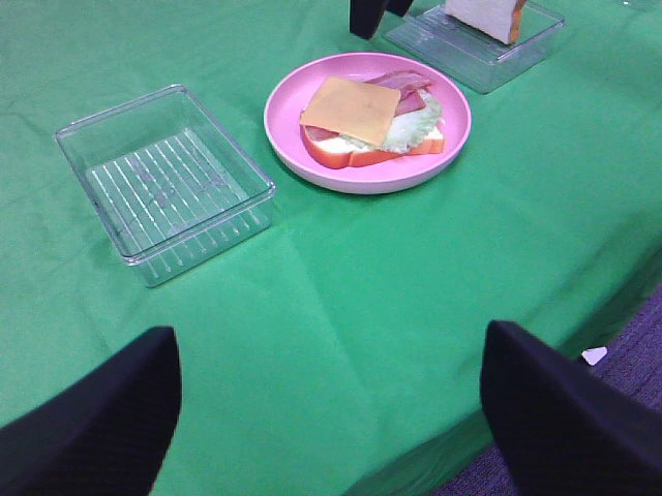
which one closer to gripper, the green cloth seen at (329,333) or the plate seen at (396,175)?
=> the green cloth
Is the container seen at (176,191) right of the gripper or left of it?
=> left
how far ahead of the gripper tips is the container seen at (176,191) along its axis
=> roughly 0.376 m
